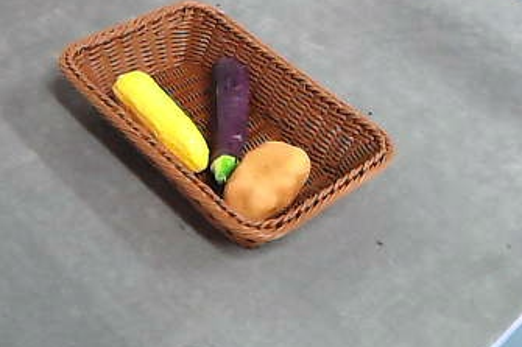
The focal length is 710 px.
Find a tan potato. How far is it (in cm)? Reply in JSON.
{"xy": [268, 179], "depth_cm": 60.3}
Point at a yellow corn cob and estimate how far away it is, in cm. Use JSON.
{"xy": [161, 117], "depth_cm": 64.3}
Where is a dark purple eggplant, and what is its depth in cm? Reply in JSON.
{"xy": [229, 108], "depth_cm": 68.1}
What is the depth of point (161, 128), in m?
0.641
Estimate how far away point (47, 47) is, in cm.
76.9
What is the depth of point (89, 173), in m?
0.659
